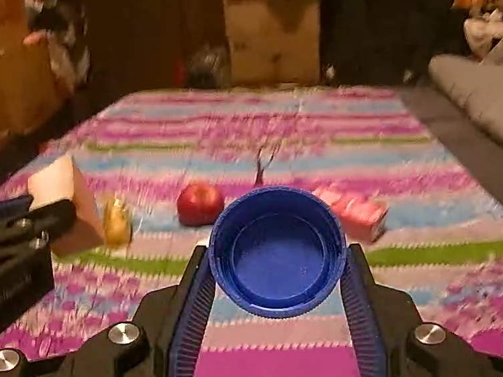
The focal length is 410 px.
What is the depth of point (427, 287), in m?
0.484
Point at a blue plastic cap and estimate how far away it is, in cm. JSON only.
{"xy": [278, 251], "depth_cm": 12.7}
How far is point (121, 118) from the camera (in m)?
1.160
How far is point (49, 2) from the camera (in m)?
1.869
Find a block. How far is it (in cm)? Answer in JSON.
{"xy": [81, 224], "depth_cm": 19.3}
